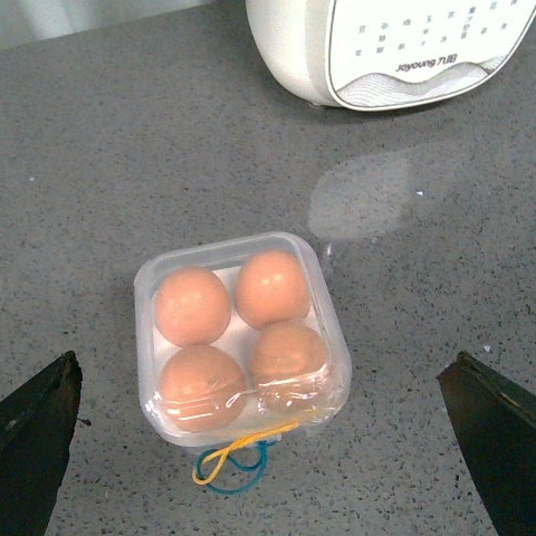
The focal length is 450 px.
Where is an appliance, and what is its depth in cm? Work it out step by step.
Position in the image: (360, 55)
Endpoints: (261, 55), (510, 55)
Span in pixels = 510 - 261 = 249 px
Real span ≈ 18.8 cm
Distance = focal length × real span / span in pixels = 450 × 18.8 / 249 = 34.0 cm
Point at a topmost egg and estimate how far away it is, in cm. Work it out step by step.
Position in the image: (270, 290)
Endpoints: (236, 297), (304, 278)
Span in pixels = √((304 - 236)² + (297 - 278)²) = 71 px
Real span ≈ 3.6 cm
Distance = focal length × real span / span in pixels = 450 × 3.6 / 71 = 22.8 cm
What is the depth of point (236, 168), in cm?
35.8
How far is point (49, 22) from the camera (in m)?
0.496
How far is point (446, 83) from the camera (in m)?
0.338
